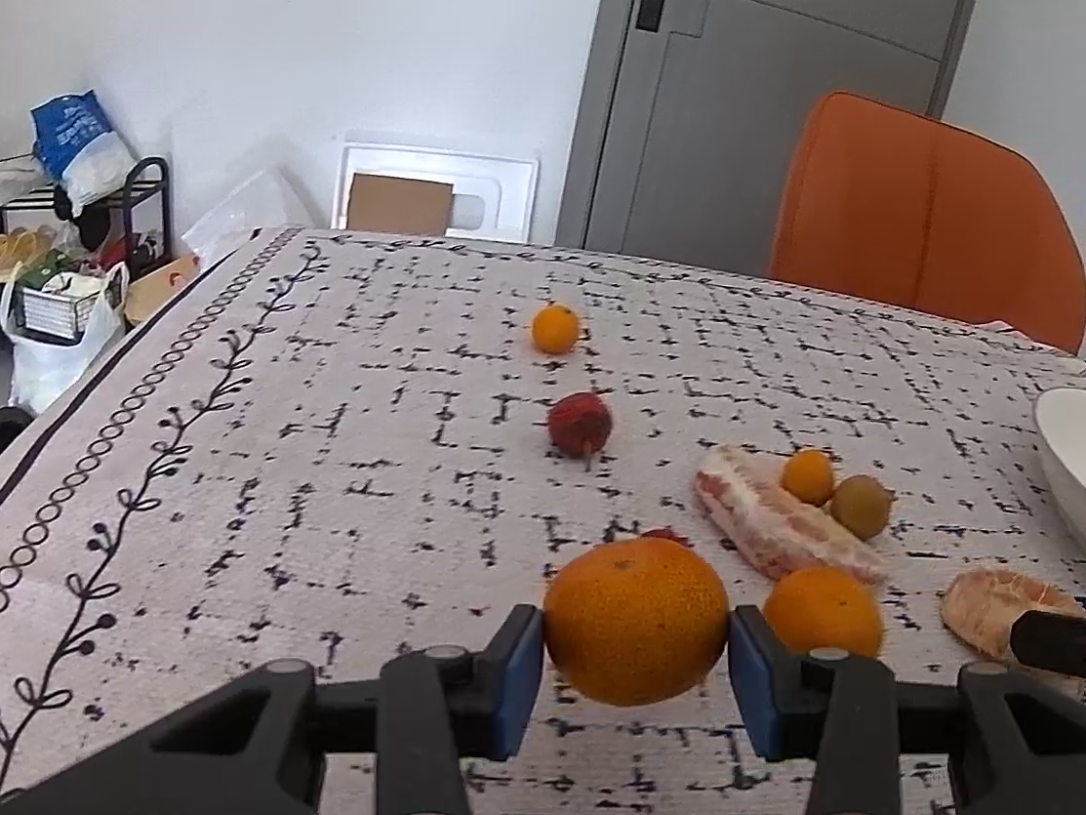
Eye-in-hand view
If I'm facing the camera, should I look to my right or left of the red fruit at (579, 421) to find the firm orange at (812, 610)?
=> left
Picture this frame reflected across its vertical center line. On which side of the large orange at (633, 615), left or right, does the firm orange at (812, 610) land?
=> left
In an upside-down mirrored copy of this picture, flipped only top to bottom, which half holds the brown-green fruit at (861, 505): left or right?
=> right
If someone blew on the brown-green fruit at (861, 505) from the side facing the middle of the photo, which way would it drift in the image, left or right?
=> right
